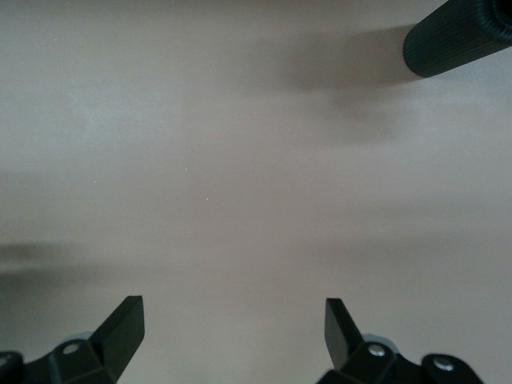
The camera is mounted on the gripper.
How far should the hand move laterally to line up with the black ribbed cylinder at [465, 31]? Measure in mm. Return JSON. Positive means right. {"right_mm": 273}
